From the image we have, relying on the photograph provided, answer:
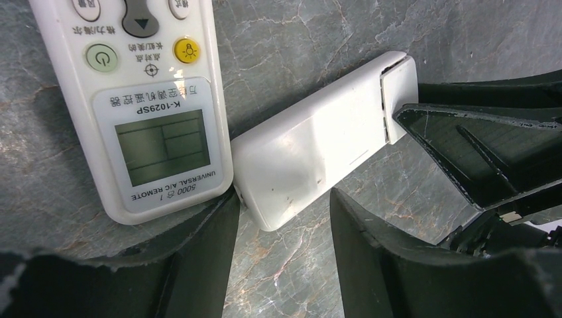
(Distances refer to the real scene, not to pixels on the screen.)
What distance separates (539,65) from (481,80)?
0.511 ft

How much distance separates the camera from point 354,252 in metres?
0.095

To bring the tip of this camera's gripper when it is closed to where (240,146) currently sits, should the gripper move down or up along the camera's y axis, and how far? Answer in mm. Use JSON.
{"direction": "up", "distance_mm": 25}

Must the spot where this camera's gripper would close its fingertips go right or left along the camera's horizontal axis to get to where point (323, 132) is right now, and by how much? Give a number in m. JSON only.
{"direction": "right", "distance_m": 0.022}

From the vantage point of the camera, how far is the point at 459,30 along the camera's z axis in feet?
0.746

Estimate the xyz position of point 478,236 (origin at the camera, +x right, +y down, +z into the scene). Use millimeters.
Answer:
(270, 107, 397)

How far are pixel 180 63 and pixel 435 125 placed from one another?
0.149m

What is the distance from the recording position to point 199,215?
4.17 inches

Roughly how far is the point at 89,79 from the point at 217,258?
0.072m

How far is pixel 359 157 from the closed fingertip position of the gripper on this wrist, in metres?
0.056

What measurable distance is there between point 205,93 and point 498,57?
0.309 meters

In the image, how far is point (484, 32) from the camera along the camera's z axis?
0.821ft

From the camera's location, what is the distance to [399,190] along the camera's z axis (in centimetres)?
25.0

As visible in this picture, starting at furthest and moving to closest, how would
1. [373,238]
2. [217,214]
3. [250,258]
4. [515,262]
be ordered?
[250,258] > [217,214] > [373,238] > [515,262]

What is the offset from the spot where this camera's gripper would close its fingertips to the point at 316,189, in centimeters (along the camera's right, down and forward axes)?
(1.9, -0.2, 1.0)

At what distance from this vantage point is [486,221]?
397mm

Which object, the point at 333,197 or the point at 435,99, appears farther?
the point at 435,99

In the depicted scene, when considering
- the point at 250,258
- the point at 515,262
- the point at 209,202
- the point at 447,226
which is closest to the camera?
the point at 515,262

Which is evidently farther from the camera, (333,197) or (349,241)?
(333,197)

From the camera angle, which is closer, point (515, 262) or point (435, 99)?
point (515, 262)

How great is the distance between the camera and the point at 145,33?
8.6 cm

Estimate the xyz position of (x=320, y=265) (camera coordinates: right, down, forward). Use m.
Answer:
(0.026, 0.080, 0.217)

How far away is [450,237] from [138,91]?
0.395 metres

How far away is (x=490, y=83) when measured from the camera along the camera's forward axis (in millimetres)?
179

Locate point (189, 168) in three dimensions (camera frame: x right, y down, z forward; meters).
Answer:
(-0.036, 0.003, 0.109)

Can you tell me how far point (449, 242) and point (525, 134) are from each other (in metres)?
0.257

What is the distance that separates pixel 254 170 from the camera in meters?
0.133
